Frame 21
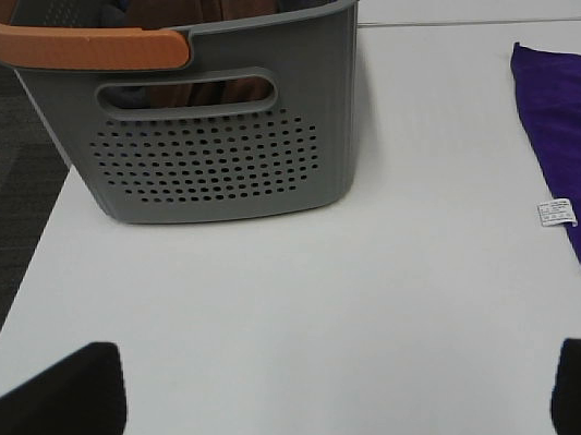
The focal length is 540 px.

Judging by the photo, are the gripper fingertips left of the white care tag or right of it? left
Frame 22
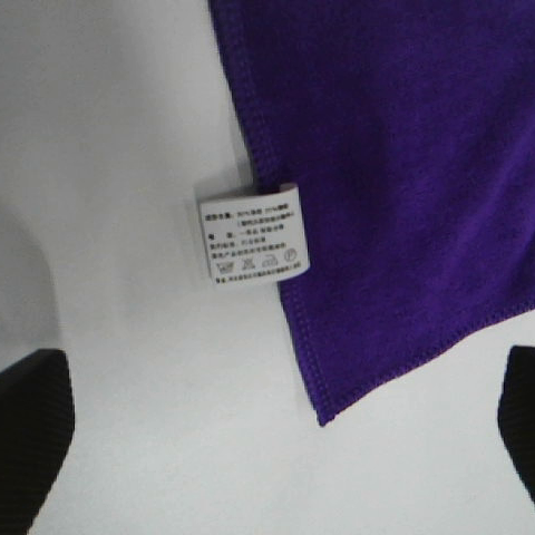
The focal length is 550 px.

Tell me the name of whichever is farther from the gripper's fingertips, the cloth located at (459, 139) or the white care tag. cloth
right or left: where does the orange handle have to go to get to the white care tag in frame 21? right
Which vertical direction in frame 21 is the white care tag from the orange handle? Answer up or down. down
